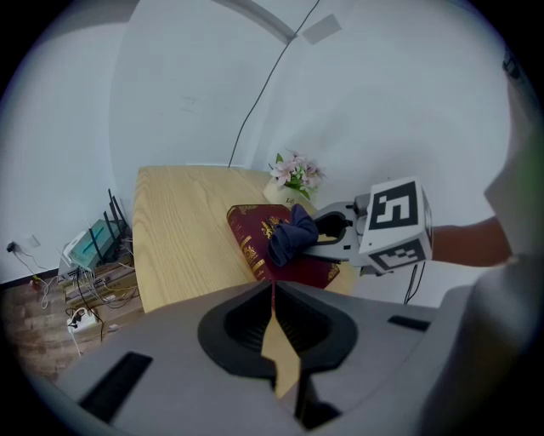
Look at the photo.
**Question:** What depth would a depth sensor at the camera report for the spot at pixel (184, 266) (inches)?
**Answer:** The range from the camera to the spot at pixel (184, 266) is 6.8 inches.

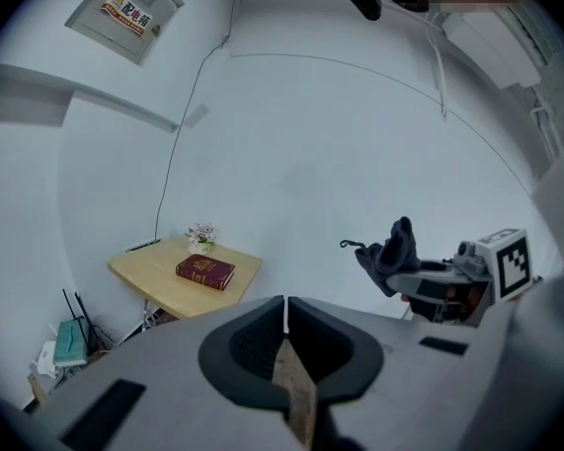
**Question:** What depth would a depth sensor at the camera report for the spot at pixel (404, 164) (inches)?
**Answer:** The range from the camera to the spot at pixel (404, 164) is 29.7 inches.

